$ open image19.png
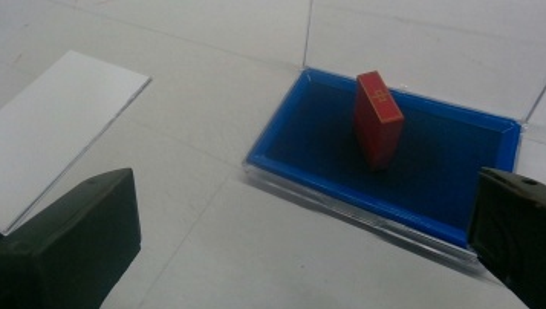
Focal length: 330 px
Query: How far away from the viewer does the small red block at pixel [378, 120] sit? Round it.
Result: 15 centimetres
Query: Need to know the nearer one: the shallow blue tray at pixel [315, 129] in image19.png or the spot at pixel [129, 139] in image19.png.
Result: the shallow blue tray at pixel [315, 129] in image19.png
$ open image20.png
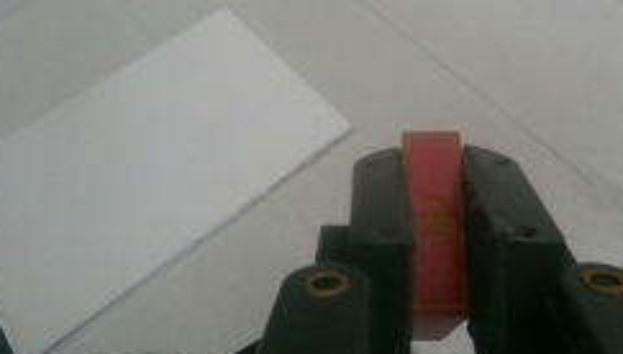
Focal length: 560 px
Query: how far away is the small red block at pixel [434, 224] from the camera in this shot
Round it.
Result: 10 centimetres
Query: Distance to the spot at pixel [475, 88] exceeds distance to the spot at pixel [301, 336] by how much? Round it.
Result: 17 centimetres
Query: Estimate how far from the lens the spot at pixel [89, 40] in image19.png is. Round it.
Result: 32 centimetres
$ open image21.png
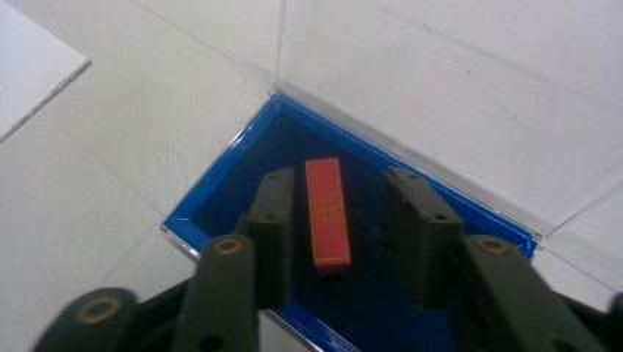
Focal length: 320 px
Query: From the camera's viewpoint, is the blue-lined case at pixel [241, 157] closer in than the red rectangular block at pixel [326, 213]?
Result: no
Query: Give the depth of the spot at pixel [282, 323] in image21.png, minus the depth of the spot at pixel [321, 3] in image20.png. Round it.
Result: -14 centimetres
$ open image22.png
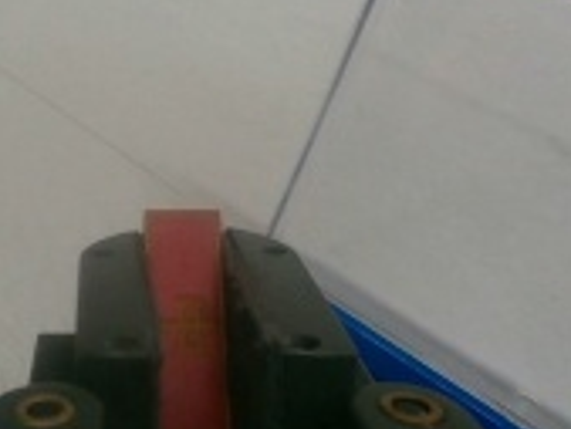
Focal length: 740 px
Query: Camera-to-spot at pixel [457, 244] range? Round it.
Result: 22 centimetres
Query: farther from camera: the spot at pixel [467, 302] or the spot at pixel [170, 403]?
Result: the spot at pixel [467, 302]
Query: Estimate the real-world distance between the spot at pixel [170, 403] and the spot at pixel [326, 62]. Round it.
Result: 18 centimetres
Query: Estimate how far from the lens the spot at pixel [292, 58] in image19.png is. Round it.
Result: 26 centimetres
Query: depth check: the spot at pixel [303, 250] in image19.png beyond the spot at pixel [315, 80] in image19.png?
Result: no
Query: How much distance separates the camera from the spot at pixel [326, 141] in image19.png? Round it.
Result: 20 centimetres
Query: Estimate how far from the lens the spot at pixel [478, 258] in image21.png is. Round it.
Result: 6 centimetres
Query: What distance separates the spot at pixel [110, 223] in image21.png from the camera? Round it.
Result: 16 centimetres
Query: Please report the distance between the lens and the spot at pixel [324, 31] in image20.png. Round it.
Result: 27 centimetres
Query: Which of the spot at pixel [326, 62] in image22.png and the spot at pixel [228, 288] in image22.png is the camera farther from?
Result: the spot at pixel [326, 62] in image22.png
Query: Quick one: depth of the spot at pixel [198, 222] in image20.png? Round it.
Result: 22 centimetres
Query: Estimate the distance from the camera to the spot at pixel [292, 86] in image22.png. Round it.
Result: 24 centimetres
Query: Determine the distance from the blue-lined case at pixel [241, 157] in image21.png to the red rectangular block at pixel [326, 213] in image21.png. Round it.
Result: 7 centimetres
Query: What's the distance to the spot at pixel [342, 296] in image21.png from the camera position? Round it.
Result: 12 centimetres
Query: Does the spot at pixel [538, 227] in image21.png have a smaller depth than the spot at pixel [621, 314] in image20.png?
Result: no
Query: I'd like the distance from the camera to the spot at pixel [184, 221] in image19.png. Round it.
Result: 20 centimetres
